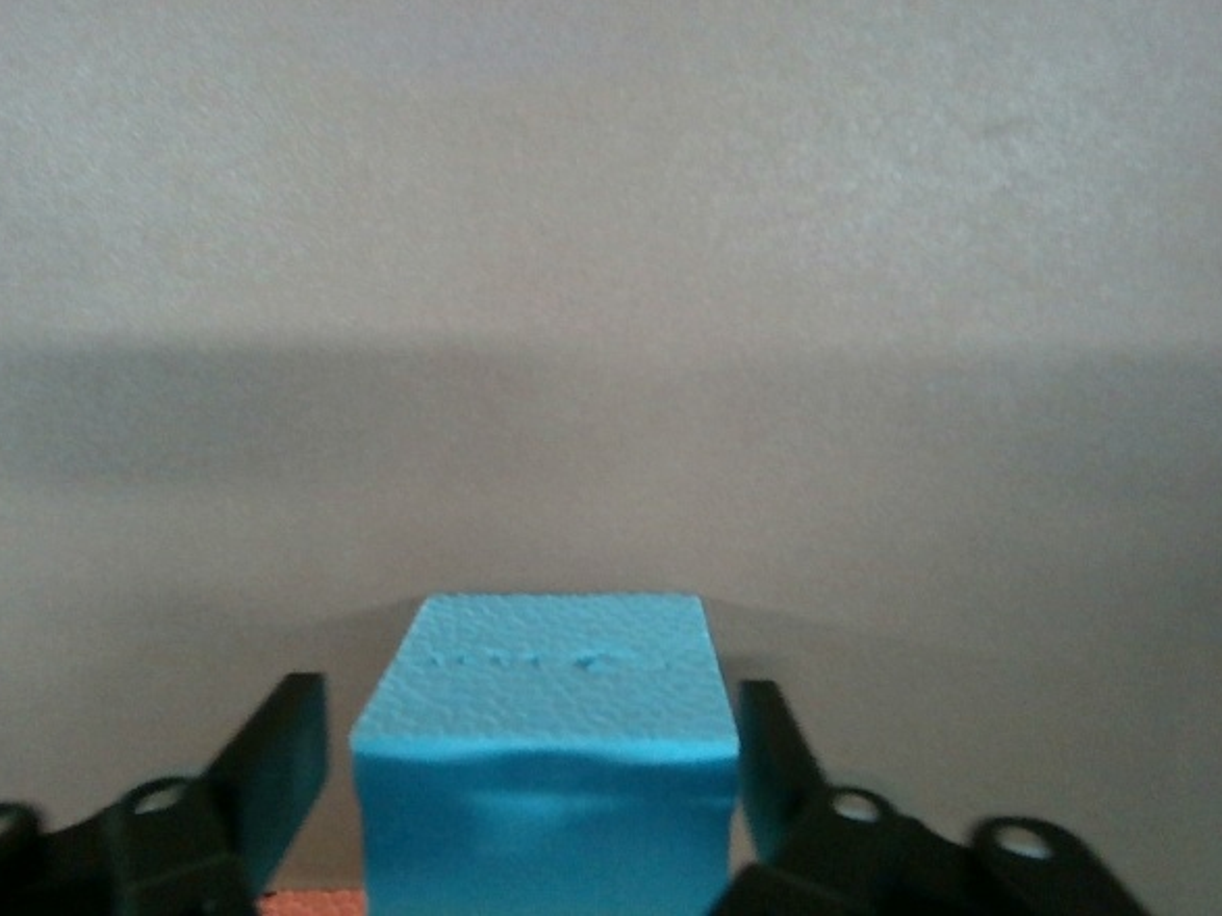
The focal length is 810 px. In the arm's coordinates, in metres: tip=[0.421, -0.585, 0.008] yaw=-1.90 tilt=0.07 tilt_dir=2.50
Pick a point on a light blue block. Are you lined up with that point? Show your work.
Light blue block: at (546, 771)
Where the gripper would land: (532, 730)
Gap right in the image ≈ 0.006 m
Gap up in the image ≈ 0.016 m, ignoring height (the point only appears below the landing spot because of the viewpoint)
Image right, in the arm's axes = (cos(yaw), sin(yaw)) = (cos(-1.90), sin(-1.90)) = (-0.323, -0.946)
Image up, in the arm's axes = (-sin(yaw), cos(yaw)) = (0.946, -0.323)
Move = gap right × image right + gap up × image up = 0.006 × (-0.323, -0.946) + 0.016 × (0.946, -0.323) = (0.013, -0.011) m
New position = tip + move = (0.421, -0.585) + (0.013, -0.011) = (0.434, -0.596) m
Distance to move = √(0.013² + (-0.011)²) = 0.017 m
Lined up (within 0.02 m)? 0.017 < 0.02, so yes
